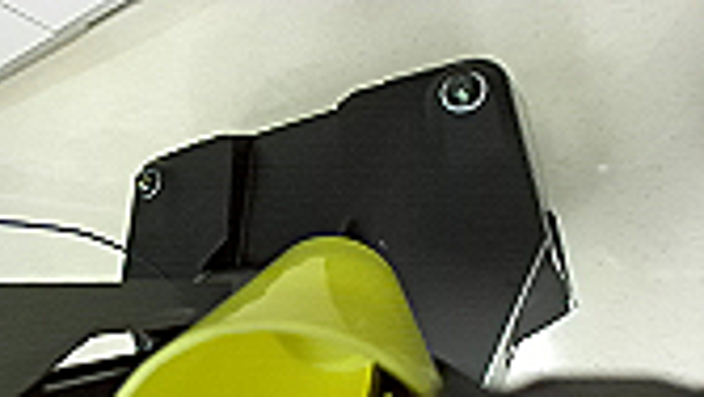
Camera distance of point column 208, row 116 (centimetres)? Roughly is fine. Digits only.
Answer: 98
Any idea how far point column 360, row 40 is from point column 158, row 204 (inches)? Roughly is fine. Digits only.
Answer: 21
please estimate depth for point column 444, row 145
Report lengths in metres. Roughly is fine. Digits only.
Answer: 0.46
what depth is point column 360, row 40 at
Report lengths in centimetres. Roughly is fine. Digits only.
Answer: 82
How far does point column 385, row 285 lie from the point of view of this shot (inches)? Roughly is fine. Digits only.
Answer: 6
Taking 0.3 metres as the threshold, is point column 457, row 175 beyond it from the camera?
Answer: yes
